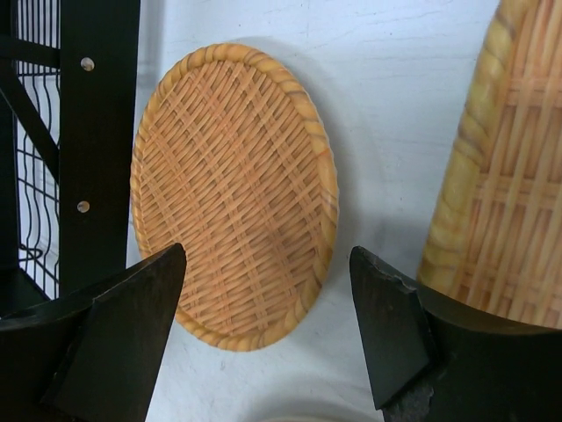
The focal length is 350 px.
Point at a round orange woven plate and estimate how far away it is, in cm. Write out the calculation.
Location: (233, 171)
Opposite edges: (234, 44), (234, 349)
Span in pixels = 349 − 44 = 305 px
Physical span ≈ 17.0 cm
Depth = focal length × physical span / span in pixels = 350 × 17.0 / 305 = 19.5 cm
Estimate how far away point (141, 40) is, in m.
0.28
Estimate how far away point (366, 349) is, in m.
0.12
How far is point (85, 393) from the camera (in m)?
0.07
